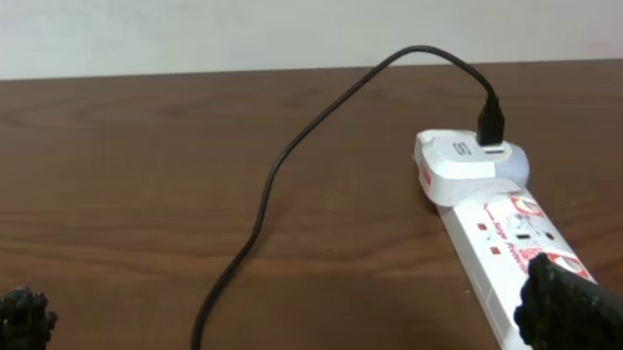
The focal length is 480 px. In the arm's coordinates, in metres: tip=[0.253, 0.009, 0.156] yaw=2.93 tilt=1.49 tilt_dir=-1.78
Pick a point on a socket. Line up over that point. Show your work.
Socket: at (490, 226)
Going straight down, the gripper lands: below the image
Error right in the image ≈ 0.144 m
Error up in the image ≈ 0.184 m
Image right, in the arm's axes = (cos(yaw), sin(yaw)) = (cos(2.93), sin(2.93)) = (-0.978, 0.210)
Image up, in the arm's axes = (-sin(yaw), cos(yaw)) = (-0.210, -0.978)
Move = error right * image right + error up * image up = 0.144 * (-0.978, 0.210) + 0.184 * (-0.210, -0.978) = (-0.179, -0.150) m
New position = tip + move = (0.253, 0.009) + (-0.179, -0.150) = (0.074, -0.141) m
Distance to move = sqrt((-0.179)^2 + (-0.150)^2) = 0.234 m
Already lined up (within 0.02 m)? 0.234 >= 0.02, so no
